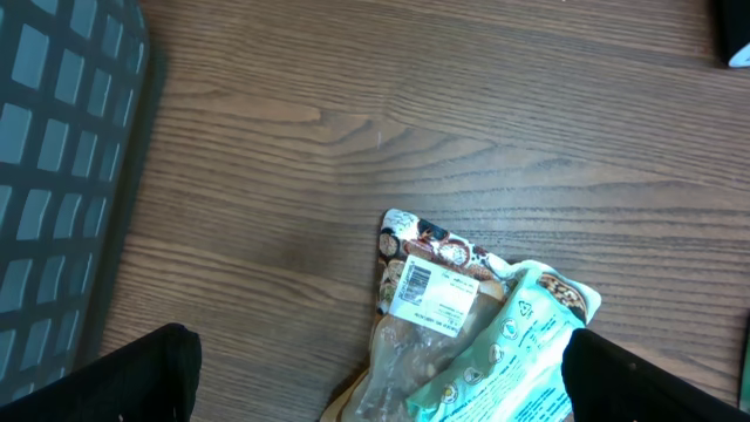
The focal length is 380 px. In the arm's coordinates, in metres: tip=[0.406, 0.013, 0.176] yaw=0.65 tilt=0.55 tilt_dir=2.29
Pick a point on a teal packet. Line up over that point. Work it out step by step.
Teal packet: at (498, 385)
Spot straight below the gripper: (384, 286)
Offset right in the image ≈ 0.068 m
Offset up in the image ≈ -0.054 m
Image right, in the arm's axes = (cos(yaw), sin(yaw)) = (cos(0.65), sin(0.65)) = (0.796, 0.605)
Image up, in the arm's axes = (-sin(yaw), cos(yaw)) = (-0.605, 0.796)
Move = offset right × image right + offset up × image up = 0.068 × (0.796, 0.605) + (-0.054) × (-0.605, 0.796) = (0.087, -0.002) m
Target = tip + move = (0.406, 0.013) + (0.087, -0.002) = (0.493, 0.011) m
Distance to move = √(0.087² + (-0.002)²) = 0.087 m
Lined up before the move (within 0.02 m)? 0.087 ≥ 0.02, so no
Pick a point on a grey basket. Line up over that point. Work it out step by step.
Grey basket: at (74, 41)
Spot straight below the gripper: (384, 286)
Offset right in the image ≈ -0.156 m
Offset up in the image ≈ 0.126 m
Image right, in the arm's axes = (cos(yaw), sin(yaw)) = (cos(0.65), sin(0.65)) = (0.796, 0.605)
Image up, in the arm's axes = (-sin(yaw), cos(yaw)) = (-0.605, 0.796)
Move = offset right × image right + offset up × image up = -0.156 × (0.796, 0.605) + 0.126 × (-0.605, 0.796) = (-0.200, 0.006) m
Target = tip + move = (0.406, 0.013) + (-0.200, 0.006) = (0.206, 0.019) m
Distance to move = √((-0.200)² + 0.006²) = 0.200 m
Lined up before the move (within 0.02 m)? 0.200 ≥ 0.02, so no
